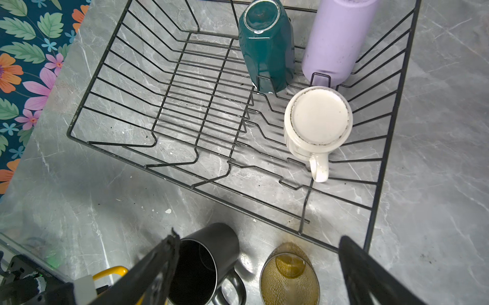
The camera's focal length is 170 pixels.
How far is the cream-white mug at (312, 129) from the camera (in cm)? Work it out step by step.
Actual span: about 7.6 cm
Edges: (284, 115), (342, 144)
Span in pixels = sqrt((342 - 284)^2 + (144 - 115)^2) = 65 px
Depth = focal length * actual span / span in pixels = 170 * 7.6 / 65 = 19.9 cm
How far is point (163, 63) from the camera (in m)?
0.417
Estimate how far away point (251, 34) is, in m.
0.215
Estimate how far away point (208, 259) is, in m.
0.304
